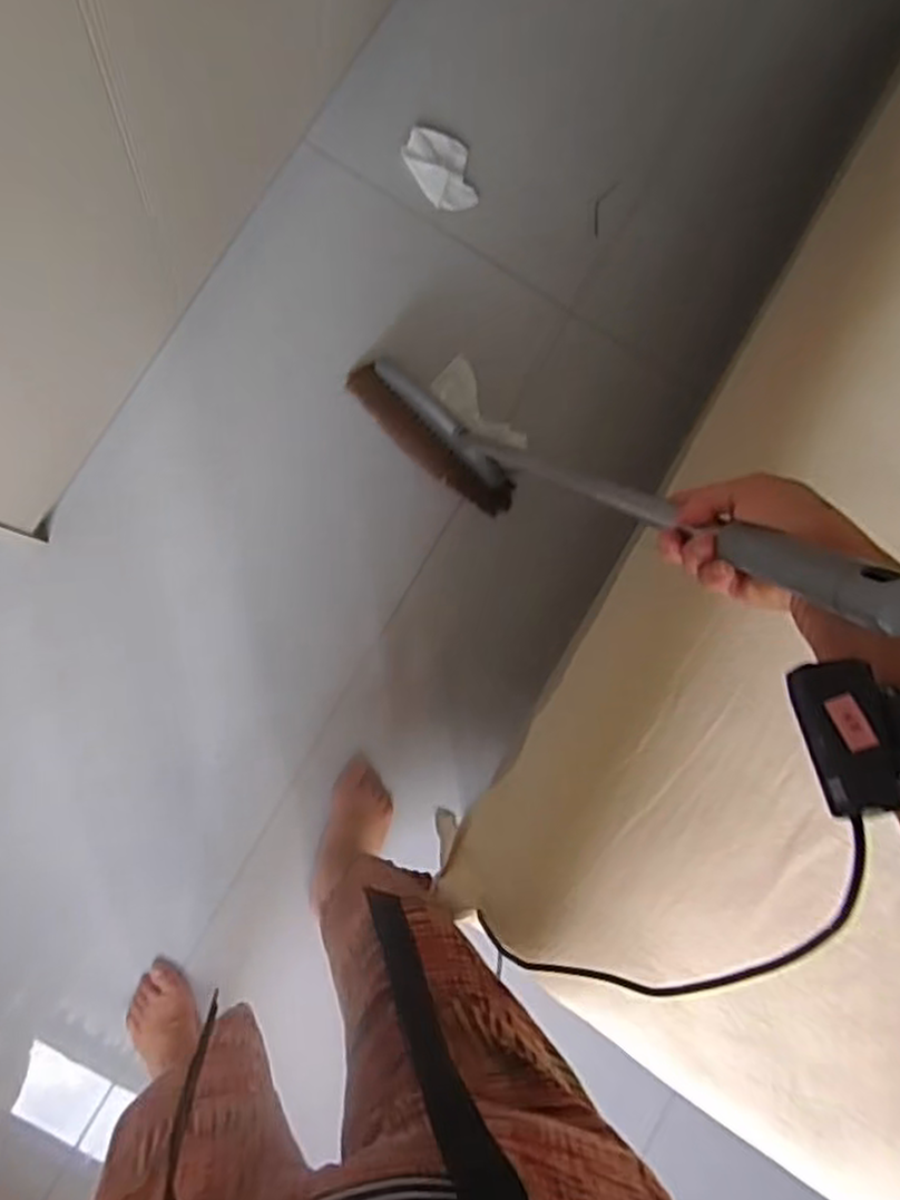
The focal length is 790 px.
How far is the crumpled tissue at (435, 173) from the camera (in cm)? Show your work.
Edges: (439, 128), (439, 211)
True size ≈ 13.7 cm
Size in pixels = 211 − 128 = 83 px
Depth = focal length × true size ÷ size in pixels = 790 × 13.7 ÷ 83 = 130.4 cm
